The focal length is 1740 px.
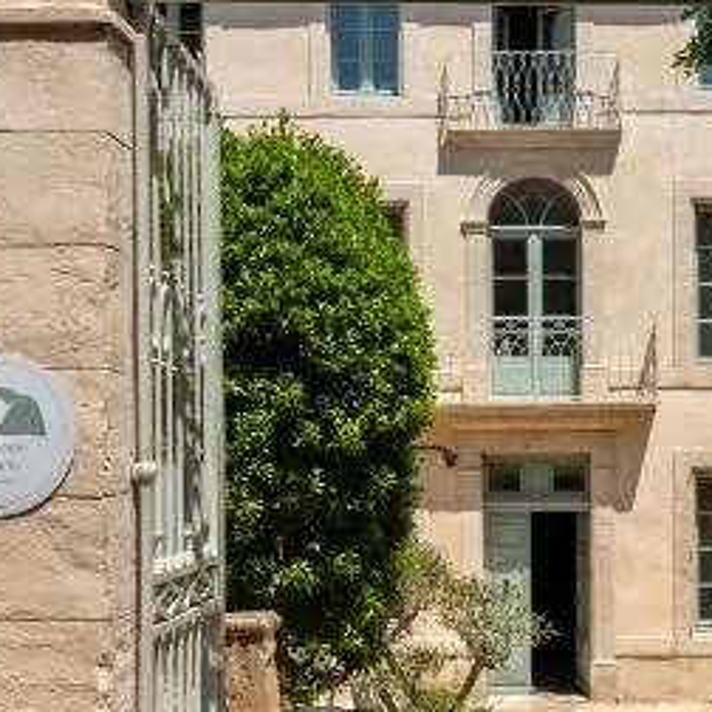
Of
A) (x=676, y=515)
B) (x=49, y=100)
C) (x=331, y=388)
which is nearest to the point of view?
(x=49, y=100)

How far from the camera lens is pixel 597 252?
1987cm

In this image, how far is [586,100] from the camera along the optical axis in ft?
65.3

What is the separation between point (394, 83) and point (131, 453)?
1499 cm

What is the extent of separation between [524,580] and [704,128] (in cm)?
562

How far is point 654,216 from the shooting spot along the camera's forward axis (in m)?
19.9

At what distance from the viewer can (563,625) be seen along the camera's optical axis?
2052 centimetres

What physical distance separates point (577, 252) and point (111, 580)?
49.3ft

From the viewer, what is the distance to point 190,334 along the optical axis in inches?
257

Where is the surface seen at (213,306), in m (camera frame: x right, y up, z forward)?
(-0.55, 0.19, 6.83)

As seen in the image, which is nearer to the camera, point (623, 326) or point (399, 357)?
point (399, 357)

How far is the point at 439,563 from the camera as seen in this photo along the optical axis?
17618 millimetres

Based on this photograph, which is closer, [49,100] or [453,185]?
[49,100]

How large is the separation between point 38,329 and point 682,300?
1520cm

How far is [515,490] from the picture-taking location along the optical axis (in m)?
20.2

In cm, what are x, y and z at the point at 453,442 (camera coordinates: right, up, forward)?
(112, -98, 2002)

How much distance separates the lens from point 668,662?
64.4 ft

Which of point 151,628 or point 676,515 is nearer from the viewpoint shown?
point 151,628

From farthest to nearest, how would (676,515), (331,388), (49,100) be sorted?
1. (676,515)
2. (331,388)
3. (49,100)

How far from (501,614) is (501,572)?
7.02ft

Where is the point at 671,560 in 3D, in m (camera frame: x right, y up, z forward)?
(3.58, -2.33, 19.77)

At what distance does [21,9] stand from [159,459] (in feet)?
5.37

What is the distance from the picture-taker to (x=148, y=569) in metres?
5.73
